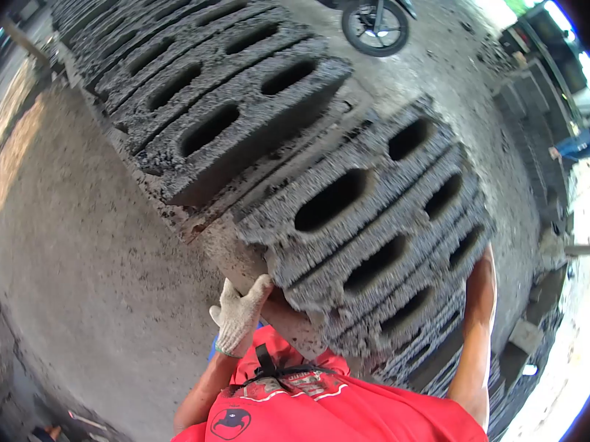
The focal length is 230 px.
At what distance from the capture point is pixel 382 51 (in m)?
1.219

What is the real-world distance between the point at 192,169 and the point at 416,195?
9.40 inches

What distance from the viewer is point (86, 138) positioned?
3.789 feet

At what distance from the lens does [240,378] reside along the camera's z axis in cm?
38.8

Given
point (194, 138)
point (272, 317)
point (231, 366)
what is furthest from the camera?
point (272, 317)

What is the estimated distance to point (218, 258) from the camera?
33.8cm

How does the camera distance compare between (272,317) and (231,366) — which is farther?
(272,317)

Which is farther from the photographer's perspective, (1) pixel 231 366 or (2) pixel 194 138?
(1) pixel 231 366

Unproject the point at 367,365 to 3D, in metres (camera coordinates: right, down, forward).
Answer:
(0.087, 0.168, 0.216)

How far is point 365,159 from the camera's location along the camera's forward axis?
0.210 m

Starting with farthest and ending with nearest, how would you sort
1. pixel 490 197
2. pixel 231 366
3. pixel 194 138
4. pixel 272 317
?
pixel 490 197, pixel 272 317, pixel 231 366, pixel 194 138

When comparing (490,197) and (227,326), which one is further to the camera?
(490,197)

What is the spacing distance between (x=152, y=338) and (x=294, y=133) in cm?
157.8

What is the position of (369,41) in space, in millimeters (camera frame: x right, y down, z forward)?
(543, -1270, 1166)

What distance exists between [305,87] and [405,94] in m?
1.473

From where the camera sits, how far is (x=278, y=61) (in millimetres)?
223

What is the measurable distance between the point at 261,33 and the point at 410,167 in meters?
0.249

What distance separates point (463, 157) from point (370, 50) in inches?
59.28

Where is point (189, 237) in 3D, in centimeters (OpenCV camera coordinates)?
(-18.4, 2.8, 36.7)

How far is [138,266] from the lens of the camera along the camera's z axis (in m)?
1.183

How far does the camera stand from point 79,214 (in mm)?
1103

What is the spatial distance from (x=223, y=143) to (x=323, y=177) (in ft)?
0.363

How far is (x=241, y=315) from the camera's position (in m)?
0.305
